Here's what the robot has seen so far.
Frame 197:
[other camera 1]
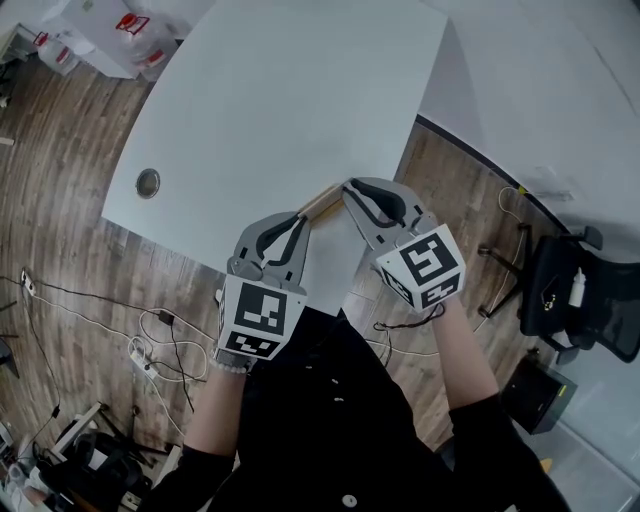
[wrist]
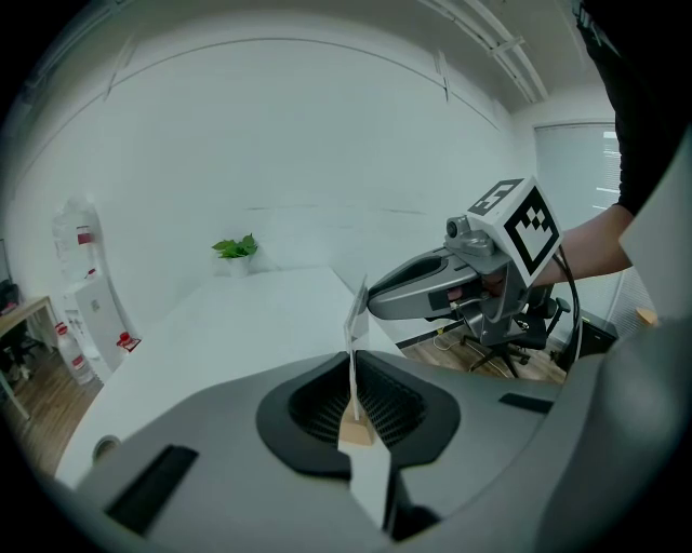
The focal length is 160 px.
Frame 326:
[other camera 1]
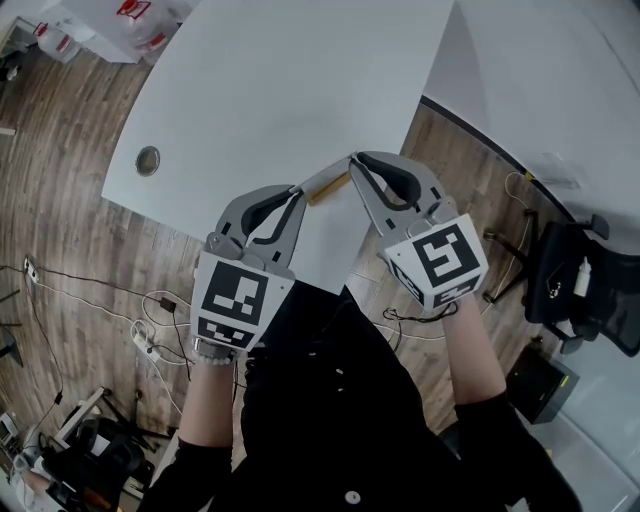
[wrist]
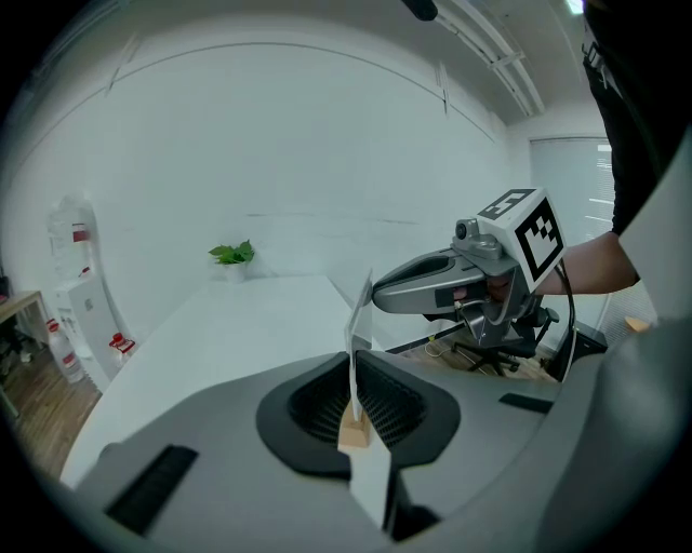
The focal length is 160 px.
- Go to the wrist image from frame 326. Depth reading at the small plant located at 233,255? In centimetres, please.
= 57.1
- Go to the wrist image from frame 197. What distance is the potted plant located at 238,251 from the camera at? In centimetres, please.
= 57.6
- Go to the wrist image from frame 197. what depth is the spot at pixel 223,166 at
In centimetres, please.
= 50.0
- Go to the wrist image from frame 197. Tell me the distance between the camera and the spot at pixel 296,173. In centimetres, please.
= 60.1
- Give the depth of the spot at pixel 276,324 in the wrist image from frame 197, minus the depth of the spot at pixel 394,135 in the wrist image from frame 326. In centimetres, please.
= -31.3
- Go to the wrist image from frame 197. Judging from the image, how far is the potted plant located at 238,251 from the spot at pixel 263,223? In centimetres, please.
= 15.7
